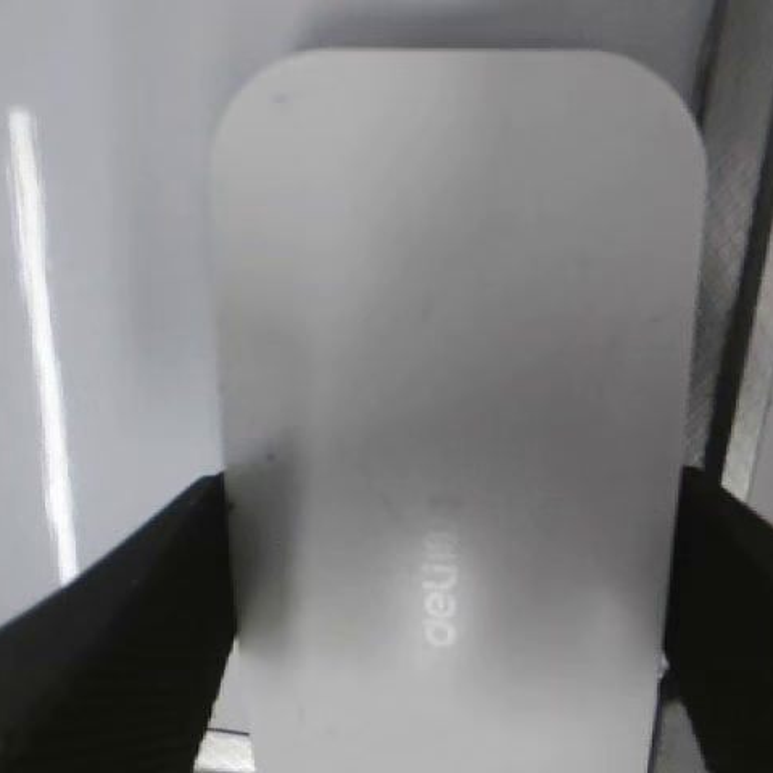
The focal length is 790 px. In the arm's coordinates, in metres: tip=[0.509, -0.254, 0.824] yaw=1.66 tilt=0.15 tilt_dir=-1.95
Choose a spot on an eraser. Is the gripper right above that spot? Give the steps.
Eraser: pixel (448, 356)
Going straight down, the gripper lands at: (443, 523)
Error right in the image ≈ 0.002 m
Error up in the image ≈ 0.031 m
Image right, in the arm's axes = (cos(yaw), sin(yaw)) = (cos(1.66), sin(1.66)) = (-0.089, 0.996)
Image up, in the arm's axes = (-sin(yaw), cos(yaw)) = (-0.996, -0.089)
Move = error right * image right + error up * image up = 0.002 * (-0.089, 0.996) + 0.031 * (-0.996, -0.089) = (-0.031, -0.001) m
New position = tip + move = (0.509, -0.254) + (-0.031, -0.001) = (0.478, -0.255) m
Distance to move = sqrt((-0.031)^2 + (-0.001)^2) = 0.031 m
Lined up (within 0.02 m)? 0.031 >= 0.02, so no
